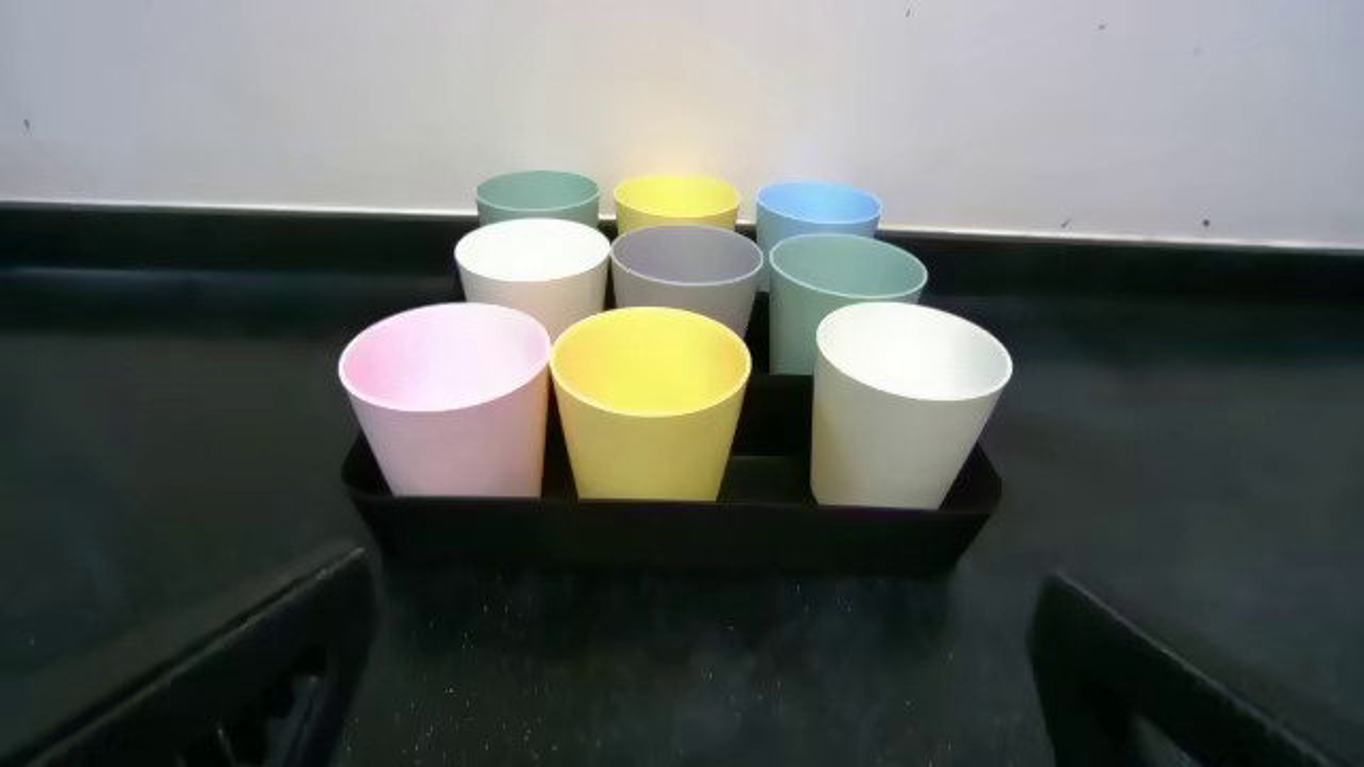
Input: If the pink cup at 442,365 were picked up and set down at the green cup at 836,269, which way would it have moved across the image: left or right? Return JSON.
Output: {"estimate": "right"}
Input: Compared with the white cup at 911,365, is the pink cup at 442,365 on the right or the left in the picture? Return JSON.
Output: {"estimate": "left"}
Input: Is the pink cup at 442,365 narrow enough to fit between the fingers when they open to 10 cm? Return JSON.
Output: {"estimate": true}
